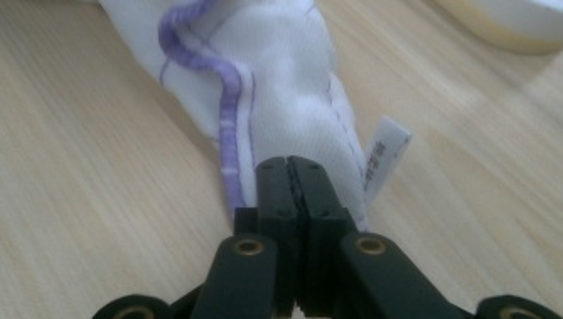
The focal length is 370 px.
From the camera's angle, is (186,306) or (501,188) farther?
(501,188)

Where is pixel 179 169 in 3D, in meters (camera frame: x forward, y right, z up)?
(0.130, -0.037, -0.004)

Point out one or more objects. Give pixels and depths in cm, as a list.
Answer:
- small white label (386,157): 9.7 cm

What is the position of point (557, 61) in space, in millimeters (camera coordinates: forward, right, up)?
(178, 126, 45)

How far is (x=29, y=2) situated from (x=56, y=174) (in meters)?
0.086

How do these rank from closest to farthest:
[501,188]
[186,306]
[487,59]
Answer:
[186,306] < [501,188] < [487,59]

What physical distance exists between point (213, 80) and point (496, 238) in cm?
11.4

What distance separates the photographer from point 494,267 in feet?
0.433

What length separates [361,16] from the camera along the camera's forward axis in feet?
0.572

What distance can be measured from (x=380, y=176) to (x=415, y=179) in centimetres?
4.9

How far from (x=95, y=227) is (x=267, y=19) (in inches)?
3.49

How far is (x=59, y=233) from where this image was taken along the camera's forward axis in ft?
0.378

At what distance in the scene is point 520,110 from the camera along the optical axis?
0.163 meters

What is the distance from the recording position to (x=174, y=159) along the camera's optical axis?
0.132m

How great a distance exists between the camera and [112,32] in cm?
15.1

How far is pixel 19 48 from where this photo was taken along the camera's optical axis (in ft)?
0.466

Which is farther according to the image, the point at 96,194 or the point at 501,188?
the point at 501,188

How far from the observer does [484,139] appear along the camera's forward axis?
154mm
